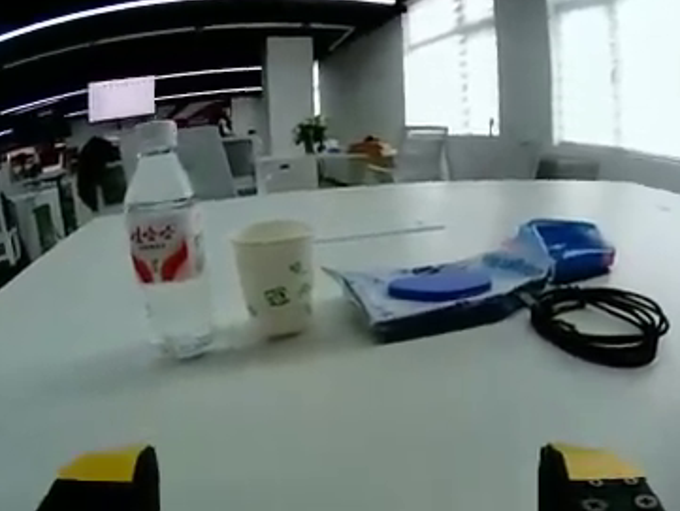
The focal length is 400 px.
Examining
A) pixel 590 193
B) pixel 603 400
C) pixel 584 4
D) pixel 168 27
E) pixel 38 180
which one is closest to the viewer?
pixel 603 400

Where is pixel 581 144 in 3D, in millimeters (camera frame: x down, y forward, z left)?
(-787, 2337, -1661)

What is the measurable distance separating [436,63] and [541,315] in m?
4.286

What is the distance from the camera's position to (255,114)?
580.0cm

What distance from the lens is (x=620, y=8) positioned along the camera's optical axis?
171.2 cm

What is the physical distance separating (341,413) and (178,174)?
0.195 m

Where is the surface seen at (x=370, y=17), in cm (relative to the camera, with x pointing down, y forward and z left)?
(-336.4, 494.3, -39.3)

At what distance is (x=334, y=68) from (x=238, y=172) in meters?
4.402

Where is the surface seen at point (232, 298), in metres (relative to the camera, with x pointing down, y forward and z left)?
(0.045, 0.406, 0.112)

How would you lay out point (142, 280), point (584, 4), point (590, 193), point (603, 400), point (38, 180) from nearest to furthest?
point (603, 400), point (142, 280), point (590, 193), point (584, 4), point (38, 180)

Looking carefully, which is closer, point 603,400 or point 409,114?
point 603,400

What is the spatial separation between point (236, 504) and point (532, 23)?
344.2cm

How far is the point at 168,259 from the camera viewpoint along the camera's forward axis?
261 mm

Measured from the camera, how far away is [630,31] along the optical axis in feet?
5.615

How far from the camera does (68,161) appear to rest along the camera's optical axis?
3.027 meters

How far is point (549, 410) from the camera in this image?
8.20 inches

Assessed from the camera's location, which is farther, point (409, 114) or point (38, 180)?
point (409, 114)

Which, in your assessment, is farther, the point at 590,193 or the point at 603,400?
the point at 590,193

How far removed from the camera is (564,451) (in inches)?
3.47

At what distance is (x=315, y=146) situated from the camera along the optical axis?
367.9 centimetres

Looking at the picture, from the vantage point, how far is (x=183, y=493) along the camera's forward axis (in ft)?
0.537

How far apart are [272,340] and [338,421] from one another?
115mm

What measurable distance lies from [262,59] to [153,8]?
79.67 inches
